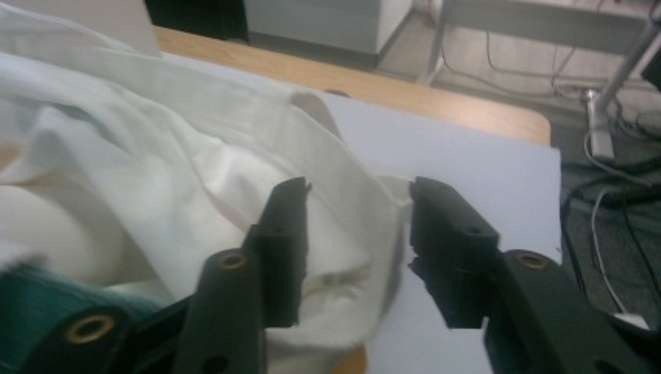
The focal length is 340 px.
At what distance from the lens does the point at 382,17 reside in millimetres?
1619

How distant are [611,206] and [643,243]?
0.467 ft

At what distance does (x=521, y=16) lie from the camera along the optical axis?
1.417m

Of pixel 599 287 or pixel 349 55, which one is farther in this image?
pixel 349 55

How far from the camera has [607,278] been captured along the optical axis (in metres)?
0.945

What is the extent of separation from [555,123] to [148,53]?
62.00 inches

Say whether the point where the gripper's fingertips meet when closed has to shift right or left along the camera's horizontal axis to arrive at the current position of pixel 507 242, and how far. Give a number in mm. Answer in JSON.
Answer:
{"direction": "right", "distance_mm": 124}

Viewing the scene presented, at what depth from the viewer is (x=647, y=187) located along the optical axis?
107.6cm

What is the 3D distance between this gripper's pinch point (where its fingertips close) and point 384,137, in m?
0.236

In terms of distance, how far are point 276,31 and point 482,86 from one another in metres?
1.066

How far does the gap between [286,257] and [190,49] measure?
0.526 meters

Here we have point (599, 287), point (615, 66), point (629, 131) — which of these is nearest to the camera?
point (599, 287)

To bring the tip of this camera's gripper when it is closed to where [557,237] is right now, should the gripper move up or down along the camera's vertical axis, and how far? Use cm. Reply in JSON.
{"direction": "down", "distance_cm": 2.9}

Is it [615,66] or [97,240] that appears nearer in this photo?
[97,240]

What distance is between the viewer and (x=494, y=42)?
193.1cm

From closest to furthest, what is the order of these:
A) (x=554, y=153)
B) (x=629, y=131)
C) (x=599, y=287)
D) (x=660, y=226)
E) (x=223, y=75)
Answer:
(x=554, y=153)
(x=223, y=75)
(x=599, y=287)
(x=660, y=226)
(x=629, y=131)

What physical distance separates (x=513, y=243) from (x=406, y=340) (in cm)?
11.2

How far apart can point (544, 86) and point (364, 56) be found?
0.890 m

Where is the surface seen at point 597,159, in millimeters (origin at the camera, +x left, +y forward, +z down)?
(-1001, 1249, -105)

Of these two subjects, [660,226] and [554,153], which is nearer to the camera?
[554,153]

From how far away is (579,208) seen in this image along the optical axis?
111.1cm

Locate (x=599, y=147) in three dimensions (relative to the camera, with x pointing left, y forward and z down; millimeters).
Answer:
(-1024, 1270, -154)

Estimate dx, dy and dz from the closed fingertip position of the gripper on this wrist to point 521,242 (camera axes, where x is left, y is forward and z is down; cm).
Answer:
(-13.4, 13.8, 3.2)

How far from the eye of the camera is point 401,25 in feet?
6.647

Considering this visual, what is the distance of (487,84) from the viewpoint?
162.8cm

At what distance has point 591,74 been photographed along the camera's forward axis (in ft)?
5.457

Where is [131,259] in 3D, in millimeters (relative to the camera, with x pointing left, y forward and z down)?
(104, 177, 38)
